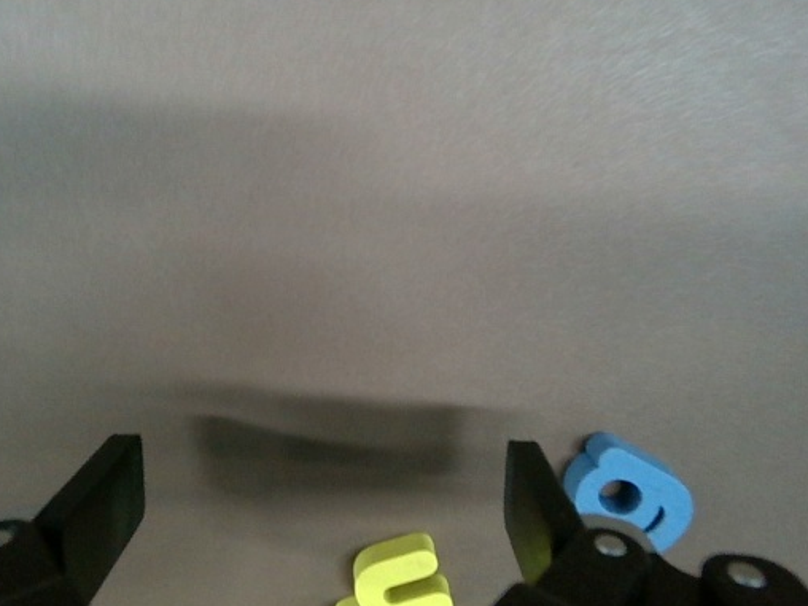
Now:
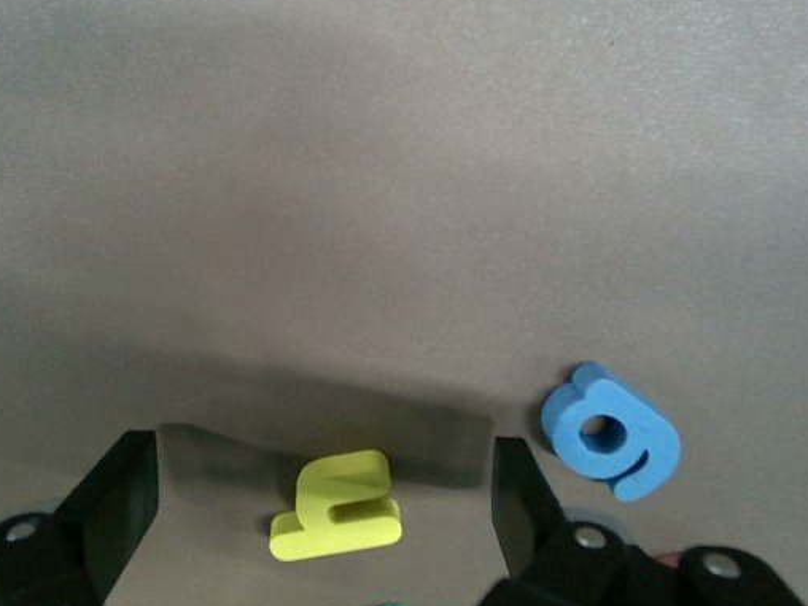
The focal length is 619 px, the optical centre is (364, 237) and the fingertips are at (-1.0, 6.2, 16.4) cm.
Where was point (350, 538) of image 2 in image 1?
out of view
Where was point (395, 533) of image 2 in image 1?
out of view
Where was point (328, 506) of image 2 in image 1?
[383, 589]
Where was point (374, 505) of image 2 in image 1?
[425, 583]
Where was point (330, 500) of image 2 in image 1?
[385, 584]
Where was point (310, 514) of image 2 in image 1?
[369, 598]
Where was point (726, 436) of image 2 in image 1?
[734, 485]
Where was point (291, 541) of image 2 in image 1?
out of view
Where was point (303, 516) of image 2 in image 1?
[362, 600]
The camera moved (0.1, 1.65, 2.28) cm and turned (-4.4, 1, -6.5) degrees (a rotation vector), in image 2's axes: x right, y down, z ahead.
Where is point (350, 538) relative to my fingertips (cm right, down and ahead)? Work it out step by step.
Same point in image 1: out of view, so can't triangulate
Depth ≈ 15.2 cm
Right of the camera = (x − centre x) × depth / focal length = (350 − 364) × 15.2 / 619 = -0.3 cm
Down from the camera = (y − centre y) × depth / focal length = (538 − 237) × 15.2 / 619 = 7.4 cm
From the fingertips = (right, down, depth) − fingertips = (-0.3, 7.4, 15.2) − (-1.0, 6.2, 16.4) = (0.7, 1.2, -1.2) cm
Would the fingertips close on that exact spot? maybe
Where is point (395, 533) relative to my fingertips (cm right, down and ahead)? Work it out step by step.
Same point in image 1: out of view, so can't triangulate
Depth ≈ 15.2 cm
Right of the camera = (x − centre x) × depth / focal length = (395 − 364) × 15.2 / 619 = 0.8 cm
Down from the camera = (y − centre y) × depth / focal length = (533 − 237) × 15.2 / 619 = 7.3 cm
From the fingertips = (right, down, depth) − fingertips = (0.8, 7.3, 15.2) − (-1.0, 6.2, 16.4) = (1.8, 1.1, -1.2) cm
Would the fingertips close on that exact spot? maybe
